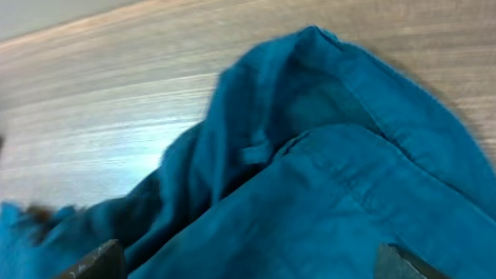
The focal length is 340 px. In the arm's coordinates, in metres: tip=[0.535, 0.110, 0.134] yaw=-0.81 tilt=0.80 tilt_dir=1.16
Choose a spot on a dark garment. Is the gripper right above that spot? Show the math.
Dark garment: at (328, 165)
Where the gripper would land: (337, 245)
Offset right in the picture ≈ -0.002 m
Offset up in the picture ≈ 0.050 m
Picture right, in the arm's axes = (cos(yaw), sin(yaw)) = (cos(-0.81), sin(-0.81)) = (0.689, -0.724)
Picture up, in the arm's axes = (-sin(yaw), cos(yaw)) = (0.724, 0.689)
Move = offset right × picture right + offset up × picture up = -0.002 × (0.689, -0.724) + 0.050 × (0.724, 0.689) = (0.035, 0.036) m
Target = tip + move = (0.535, 0.110) + (0.035, 0.036) = (0.570, 0.146) m
Length of the move = √(0.035² + 0.036²) = 0.050 m
Lined up (within 0.02 m)? 0.050 ≥ 0.02, so no
